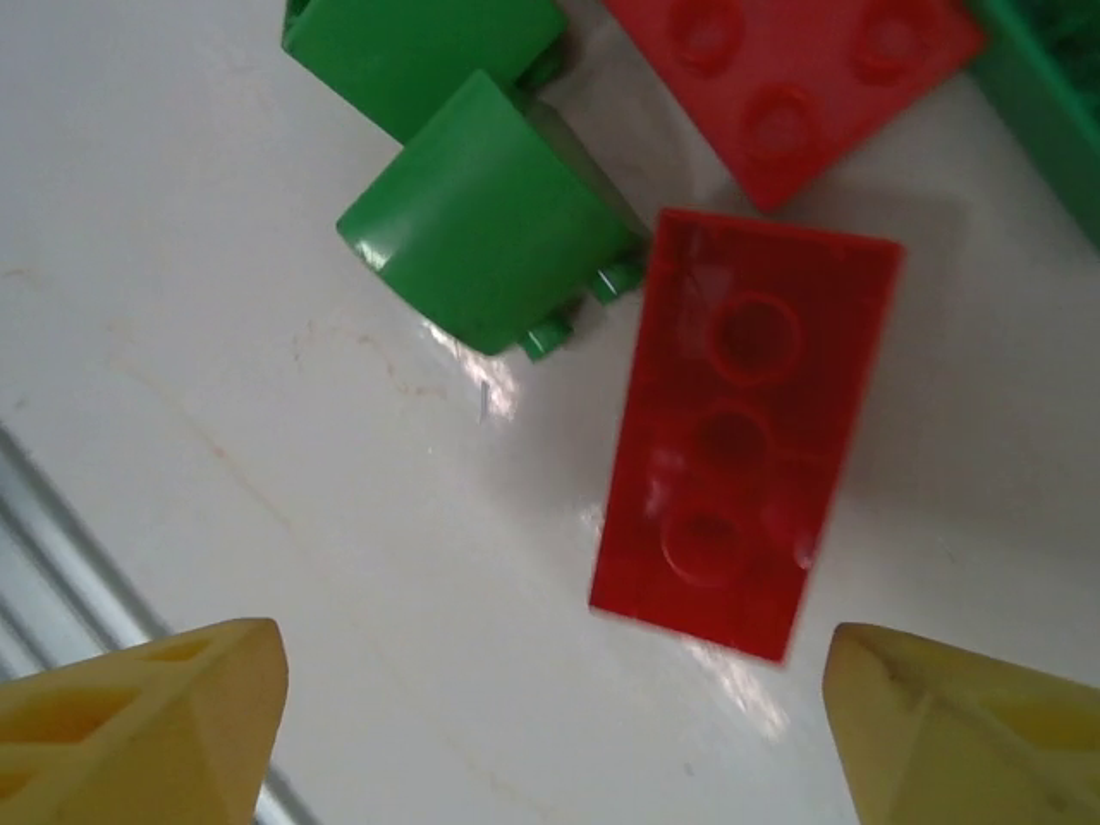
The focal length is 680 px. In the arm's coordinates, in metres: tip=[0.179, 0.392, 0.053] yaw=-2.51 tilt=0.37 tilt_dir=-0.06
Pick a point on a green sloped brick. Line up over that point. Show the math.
Green sloped brick: at (490, 226)
Spot straight below the gripper: (586, 595)
Offset right in the image ≈ -0.015 m
Offset up in the image ≈ 0.058 m
Image right, in the arm's axes = (cos(yaw), sin(yaw)) = (cos(-2.51), sin(-2.51)) = (-0.807, -0.590)
Image up, in the arm's axes = (-sin(yaw), cos(yaw)) = (0.590, -0.807)
Move = offset right * image right + offset up * image up = -0.015 * (-0.807, -0.590) + 0.058 * (0.590, -0.807) = (0.046, -0.038) m
Target = tip + move = (0.179, 0.392) + (0.046, -0.038) = (0.225, 0.354) m
Length of the move = sqrt(0.046^2 + (-0.038)^2) = 0.060 m
Lined up before the move (within 0.02 m)? 0.060 >= 0.02, so no
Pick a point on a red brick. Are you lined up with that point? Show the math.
Red brick: at (750, 430)
Spot straight below the gripper: (586, 595)
Offset right in the image ≈ 0.023 m
Offset up in the image ≈ 0.030 m
Image right, in the arm's axes = (cos(yaw), sin(yaw)) = (cos(-2.51), sin(-2.51)) = (-0.807, -0.590)
Image up, in the arm's axes = (-sin(yaw), cos(yaw)) = (0.590, -0.807)
Move = offset right * image right + offset up * image up = 0.023 * (-0.807, -0.590) + 0.030 * (0.590, -0.807) = (-0.001, -0.038) m
Target = tip + move = (0.179, 0.392) + (-0.001, -0.038) = (0.178, 0.354) m
Length of the move = sqrt((-0.001)^2 + (-0.038)^2) = 0.038 m
Lined up (within 0.02 m)? 0.038 >= 0.02, so no
